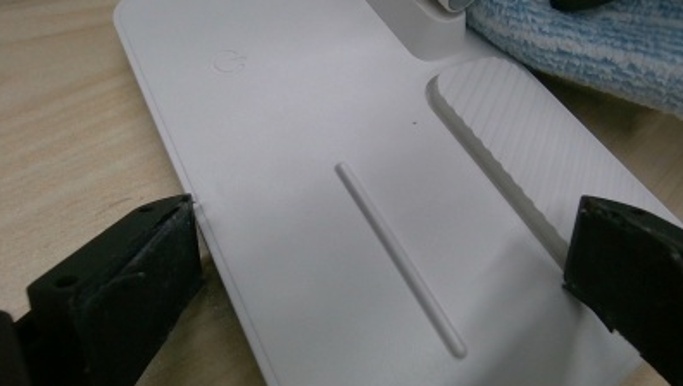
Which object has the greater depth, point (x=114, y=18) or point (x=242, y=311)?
Point (x=114, y=18) lies farther out.
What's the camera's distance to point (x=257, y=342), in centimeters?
The depth is 7.5 cm.
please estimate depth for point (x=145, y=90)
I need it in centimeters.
Estimated at 9.9 cm.
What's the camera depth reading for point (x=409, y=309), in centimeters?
It's roughly 8.2 cm from the lens.
